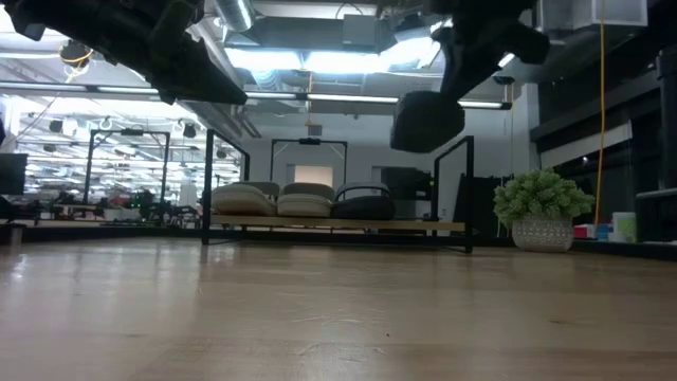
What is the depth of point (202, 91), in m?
0.378
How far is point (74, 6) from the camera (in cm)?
32.2
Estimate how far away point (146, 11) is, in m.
0.347
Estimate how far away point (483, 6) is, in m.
0.374
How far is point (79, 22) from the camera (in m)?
0.328
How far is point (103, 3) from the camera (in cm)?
33.3
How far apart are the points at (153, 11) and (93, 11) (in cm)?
5.2
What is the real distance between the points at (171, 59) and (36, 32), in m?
0.163
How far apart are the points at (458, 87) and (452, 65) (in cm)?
3.1
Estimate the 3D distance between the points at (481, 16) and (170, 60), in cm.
32.2
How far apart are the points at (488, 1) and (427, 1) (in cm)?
6.4
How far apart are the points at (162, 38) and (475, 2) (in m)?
0.317
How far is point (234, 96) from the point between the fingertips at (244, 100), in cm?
1.6
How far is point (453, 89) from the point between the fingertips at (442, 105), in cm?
2.5
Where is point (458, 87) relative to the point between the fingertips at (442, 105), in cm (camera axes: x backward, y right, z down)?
2.1, 1.3, -1.7
